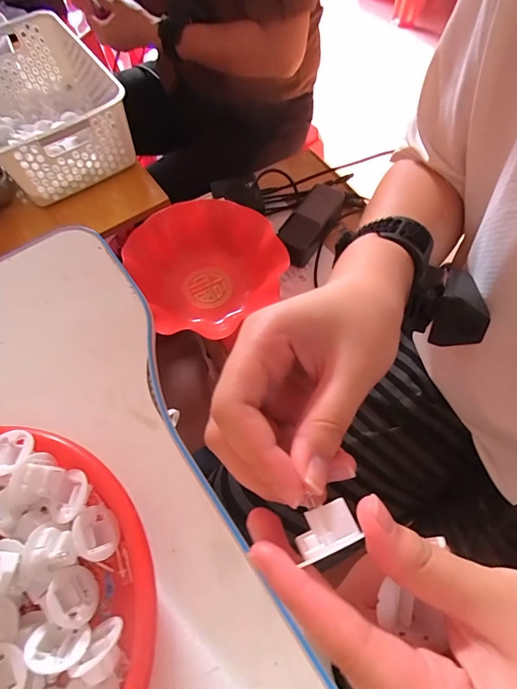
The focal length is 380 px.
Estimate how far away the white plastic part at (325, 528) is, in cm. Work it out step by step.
Edges: (298, 566), (363, 534)
Actual span ≈ 2.6 cm
Apparent span = √((363 − 298)² + (566 − 534)²) = 72 px
Depth = focal length × actual span ÷ apparent span = 380 × 2.6 ÷ 72 = 13.7 cm
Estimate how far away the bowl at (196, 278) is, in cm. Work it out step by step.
Edges: (123, 265), (290, 265)
Actual span ≈ 24.4 cm
Apparent span = 290 − 123 = 167 px
Depth = focal length × actual span ÷ apparent span = 380 × 24.4 ÷ 167 = 55.5 cm
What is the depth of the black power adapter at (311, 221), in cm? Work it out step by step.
Edges: (344, 192), (290, 264)
Actual span ≈ 14.2 cm
Apparent span = √((344 − 290)² + (264 − 192)²) = 90 px
Depth = focal length × actual span ÷ apparent span = 380 × 14.2 ÷ 90 = 60.0 cm
